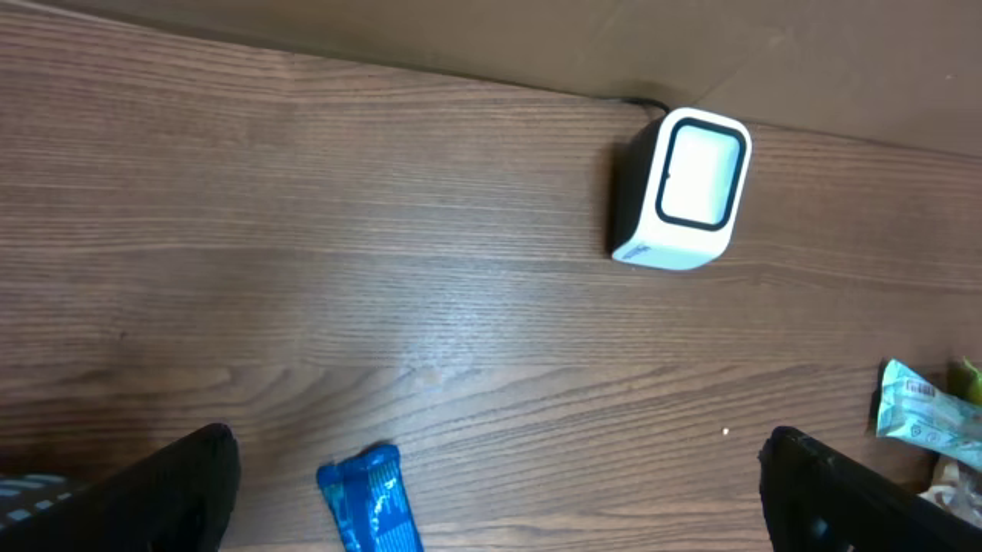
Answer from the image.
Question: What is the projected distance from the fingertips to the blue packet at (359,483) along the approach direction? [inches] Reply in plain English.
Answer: Depth-wise, along the approach, the blue packet at (359,483) lies in front of the fingers by 7.2in.

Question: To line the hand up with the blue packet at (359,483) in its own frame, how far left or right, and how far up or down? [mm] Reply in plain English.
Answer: The sideways and vertical offset from the gripper's axis to the blue packet at (359,483) is 96mm left and 216mm down.

